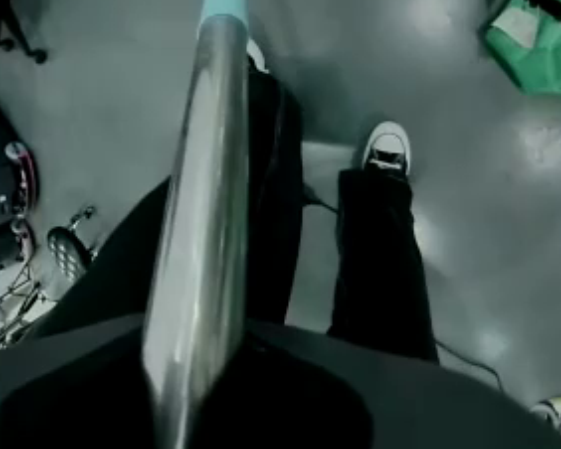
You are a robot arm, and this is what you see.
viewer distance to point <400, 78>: 62.9 centimetres
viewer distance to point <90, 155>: 111.9 centimetres
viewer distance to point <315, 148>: 77.9 centimetres
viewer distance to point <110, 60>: 83.1 centimetres
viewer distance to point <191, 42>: 71.9 centimetres
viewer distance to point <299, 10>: 60.7 centimetres
